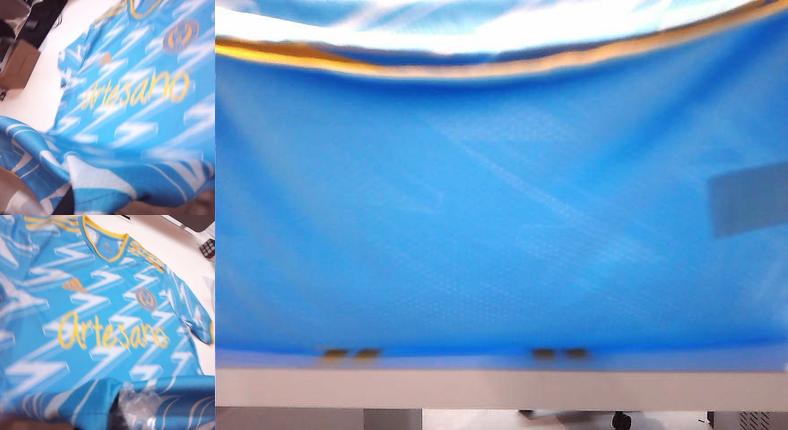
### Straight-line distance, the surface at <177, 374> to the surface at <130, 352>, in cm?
14.2 centimeters.

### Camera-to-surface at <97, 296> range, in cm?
45.0 centimeters.

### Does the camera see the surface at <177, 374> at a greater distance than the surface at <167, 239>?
No.

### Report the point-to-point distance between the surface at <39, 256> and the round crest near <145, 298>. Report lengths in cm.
26.9 centimeters.

